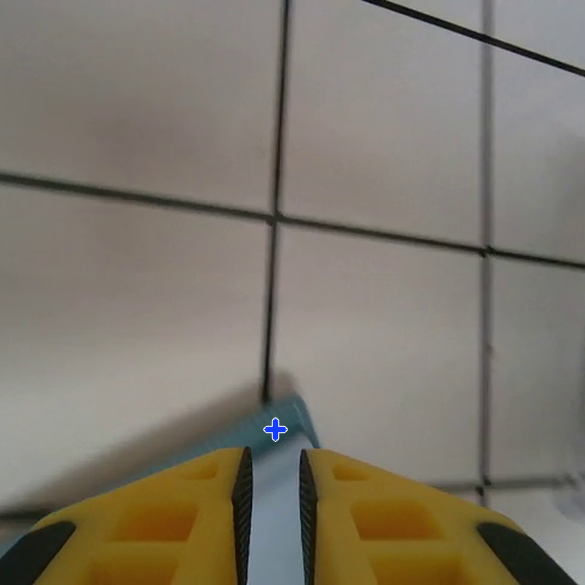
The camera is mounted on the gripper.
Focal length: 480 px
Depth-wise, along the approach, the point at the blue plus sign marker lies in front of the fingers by 5.8 centimetres.
